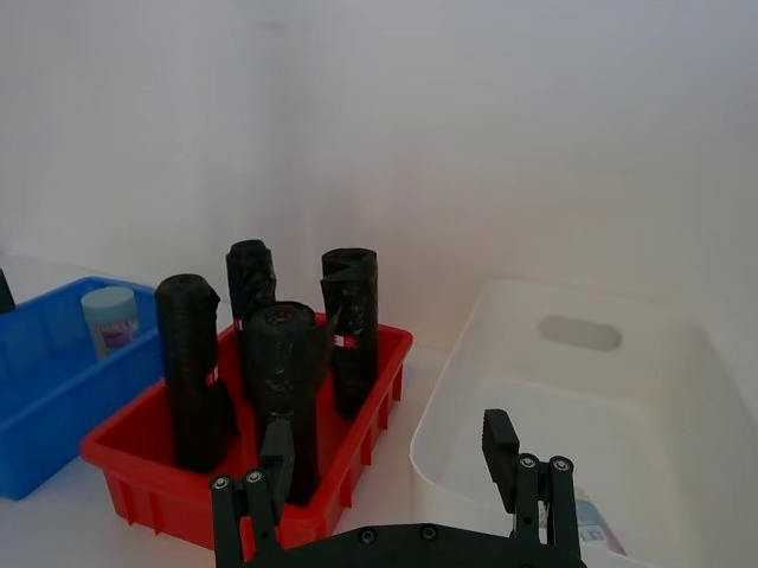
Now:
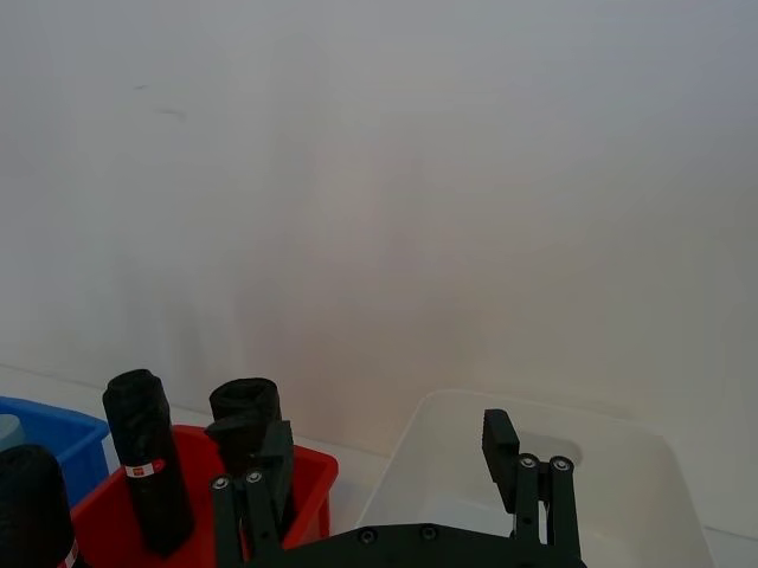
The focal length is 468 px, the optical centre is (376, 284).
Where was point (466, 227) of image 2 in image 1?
[535, 138]
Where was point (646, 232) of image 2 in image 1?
[695, 144]
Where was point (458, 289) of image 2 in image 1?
[522, 195]
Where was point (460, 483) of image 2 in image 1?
[509, 365]
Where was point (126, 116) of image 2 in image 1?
[229, 28]
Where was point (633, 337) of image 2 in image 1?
[672, 240]
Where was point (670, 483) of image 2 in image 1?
[697, 353]
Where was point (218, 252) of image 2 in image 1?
[303, 159]
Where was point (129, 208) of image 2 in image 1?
[222, 116]
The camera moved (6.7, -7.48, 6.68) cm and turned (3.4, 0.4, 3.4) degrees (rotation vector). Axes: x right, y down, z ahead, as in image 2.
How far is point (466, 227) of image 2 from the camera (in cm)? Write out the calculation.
Same point in image 1: (535, 138)
Lens distortion: small
Without the rotation = (535, 138) rotated by (-3.4, -0.4, -3.4) degrees = (521, 159)
Parallax in y = 159 - 227 = -68 px
Pixels from centre = 159 - 284 = -125 px
Depth = (focal length × move down - pixels from centre × move ahead) / parallax = (468 × (-7.48) - (-125) × 6.68) / (-68) = (-3500.64 - (-835)) / (-68) = -2665.64 / (-68) = 39.2 cm
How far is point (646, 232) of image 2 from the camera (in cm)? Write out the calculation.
Same point in image 1: (695, 144)
Lens distortion: small
Without the rotation = (695, 144) rotated by (-3.4, -0.4, -3.4) degrees = (677, 156)
Parallax in y = 156 - 232 = -76 px
Pixels from centre = 156 - 284 = -128 px
Depth = (focal length × move down - pixels from centre × move ahead) / parallax = (468 × (-7.48) - (-128) × 6.68) / (-76) = (-3500.64 - (-855.04)) / (-76) = -2645.6 / (-76) = 34.8 cm
